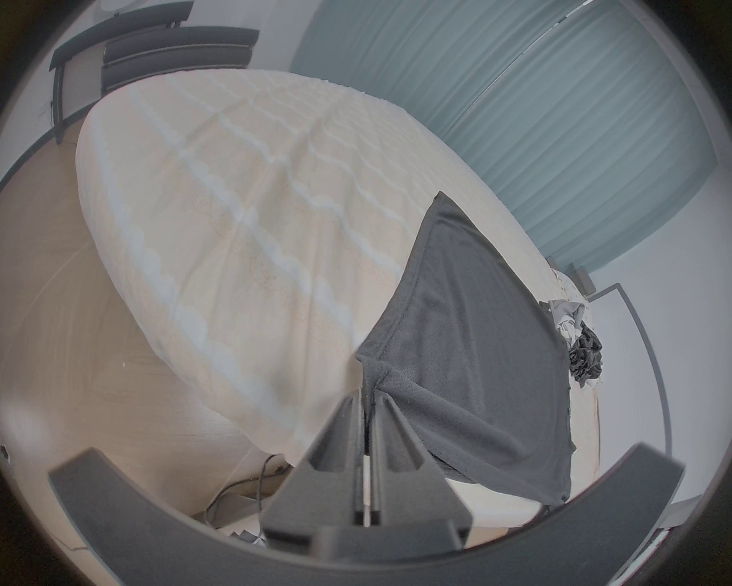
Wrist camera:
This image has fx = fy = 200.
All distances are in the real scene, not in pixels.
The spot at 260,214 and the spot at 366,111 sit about 58.0 cm from each other.
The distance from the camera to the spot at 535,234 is 126.9 cm.
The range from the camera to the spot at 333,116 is 30.9 cm.
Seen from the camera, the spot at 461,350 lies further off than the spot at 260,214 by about 3.7 cm.
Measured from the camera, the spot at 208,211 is 11.5 cm away.
